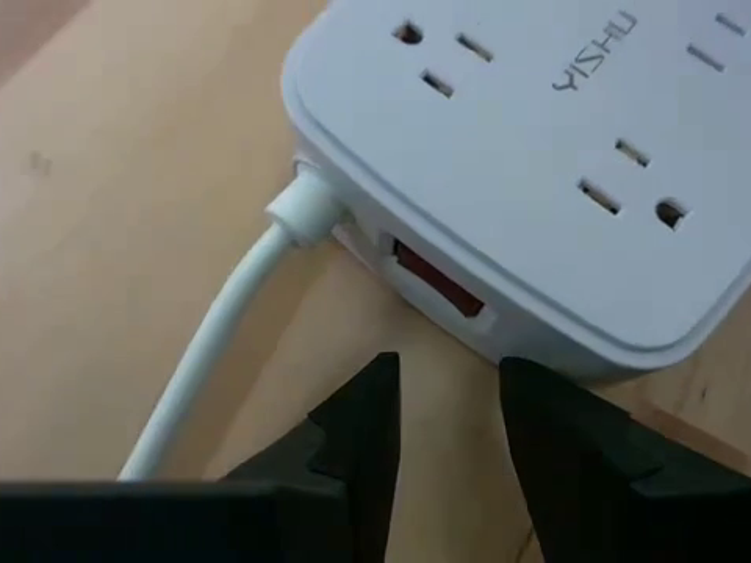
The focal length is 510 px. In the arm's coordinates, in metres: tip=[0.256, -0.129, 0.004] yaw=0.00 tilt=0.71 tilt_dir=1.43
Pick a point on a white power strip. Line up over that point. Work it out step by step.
White power strip: at (570, 147)
Where the gripper would land: (443, 383)
Gap right in the picture ≈ 0.015 m
Gap up in the picture ≈ 0.034 m
Picture right, in the arm's axes = (cos(yaw), sin(yaw)) = (cos(0.00), sin(0.00)) = (1.000, 0.000)
Picture up, in the arm's axes = (-sin(yaw), cos(yaw)) = (0.000, 1.000)
Move = gap right · picture right + gap up · picture up = 0.015 · (1.000, 0.000) + 0.034 · (0.000, 1.000) = (0.015, 0.034) m
Goal = tip + move = (0.256, -0.129) + (0.015, 0.034) = (0.271, -0.095) m
Distance to move = √(0.015² + 0.034²) = 0.037 m
Lined up before moving (within 0.02 m)? 0.037 ≥ 0.02, so no
